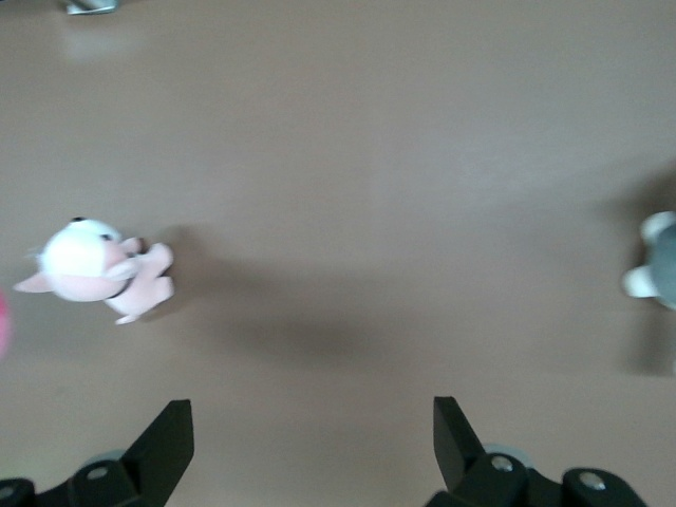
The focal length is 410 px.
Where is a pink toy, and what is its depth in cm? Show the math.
Location: (88, 264)
Edges: (43, 251), (172, 294)
Apparent span = √((172 − 43)² + (294 − 251)²) = 136 px
Actual span ≈ 19.0 cm
Depth = focal length × actual span ÷ apparent span = 410 × 19.0 ÷ 136 = 57.3 cm
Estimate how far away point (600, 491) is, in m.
0.091
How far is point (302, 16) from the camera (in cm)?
59.3
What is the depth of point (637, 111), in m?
0.515
